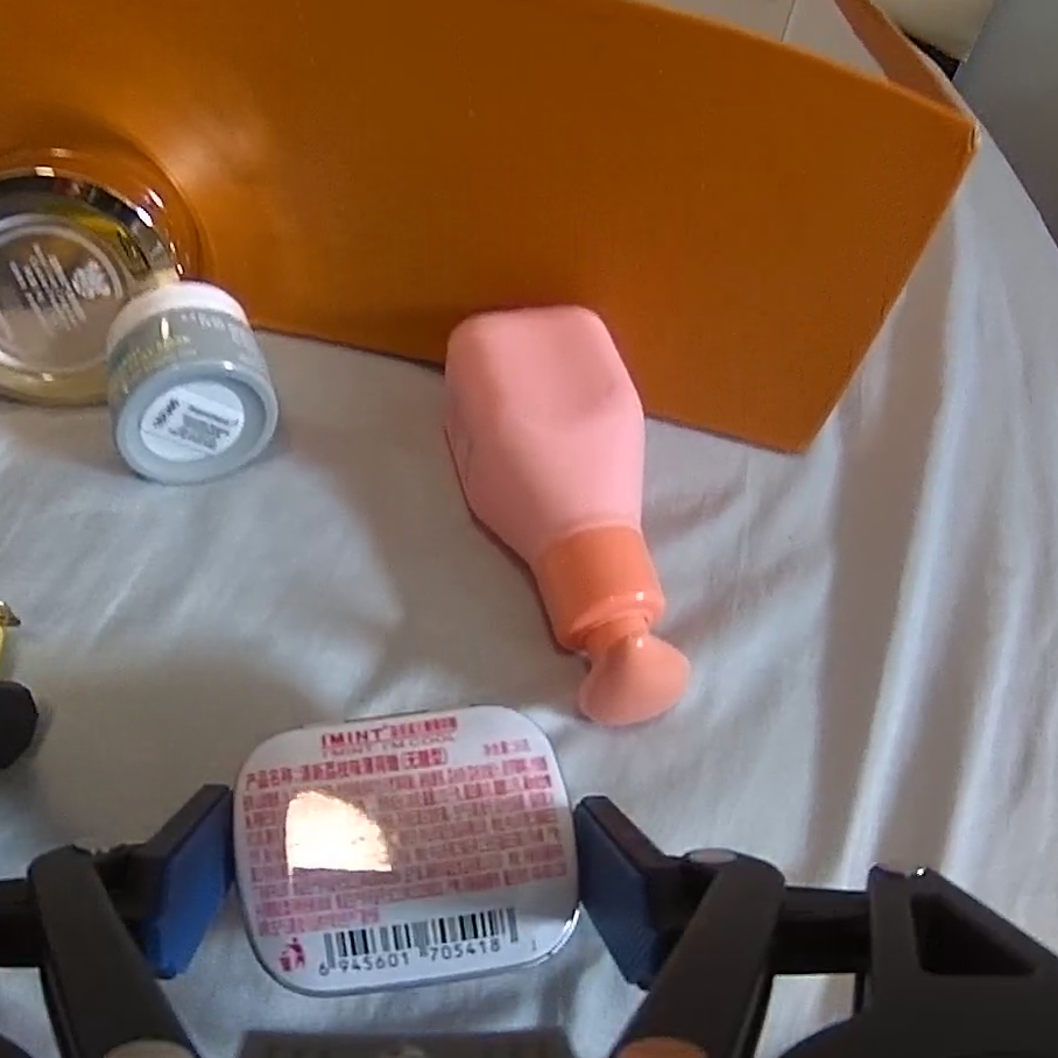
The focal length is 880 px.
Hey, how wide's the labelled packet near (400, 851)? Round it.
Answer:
Approximately 2in.
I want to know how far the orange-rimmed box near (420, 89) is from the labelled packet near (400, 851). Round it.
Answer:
Approximately 6in.
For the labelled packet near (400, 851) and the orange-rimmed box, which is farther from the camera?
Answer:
The orange-rimmed box.
